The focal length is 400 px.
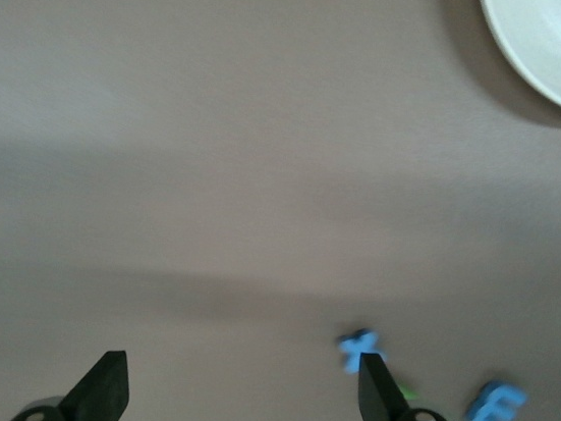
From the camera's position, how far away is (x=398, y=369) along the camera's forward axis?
0.873ft

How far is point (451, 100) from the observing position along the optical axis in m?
0.240

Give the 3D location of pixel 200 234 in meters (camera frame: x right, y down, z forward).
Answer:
(-0.051, 0.016, 0.249)

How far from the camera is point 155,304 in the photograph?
25.5 cm

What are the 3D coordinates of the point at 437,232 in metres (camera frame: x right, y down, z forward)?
(0.099, 0.014, 0.252)

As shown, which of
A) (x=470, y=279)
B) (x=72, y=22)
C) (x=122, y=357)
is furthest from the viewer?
(x=470, y=279)

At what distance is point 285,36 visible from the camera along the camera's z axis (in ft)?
0.764

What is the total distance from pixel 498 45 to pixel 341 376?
22.8 centimetres

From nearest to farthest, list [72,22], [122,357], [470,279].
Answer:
[122,357] < [72,22] < [470,279]

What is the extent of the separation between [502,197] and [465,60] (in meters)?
0.086

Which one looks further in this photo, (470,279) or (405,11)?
(470,279)

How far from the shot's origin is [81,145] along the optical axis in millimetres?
239

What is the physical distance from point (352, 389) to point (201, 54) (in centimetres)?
23.8

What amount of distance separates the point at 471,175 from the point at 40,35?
0.272 m

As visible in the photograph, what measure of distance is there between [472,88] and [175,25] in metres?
0.179

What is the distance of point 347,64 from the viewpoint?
236mm

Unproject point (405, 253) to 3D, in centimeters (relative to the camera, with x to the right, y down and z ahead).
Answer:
(8.0, 2.7, 25.4)

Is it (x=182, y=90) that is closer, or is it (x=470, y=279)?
(x=182, y=90)

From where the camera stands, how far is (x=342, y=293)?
0.257 meters

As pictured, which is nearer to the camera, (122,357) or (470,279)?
(122,357)

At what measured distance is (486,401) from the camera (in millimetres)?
262

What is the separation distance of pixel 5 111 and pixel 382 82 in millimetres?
228

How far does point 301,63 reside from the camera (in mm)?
235
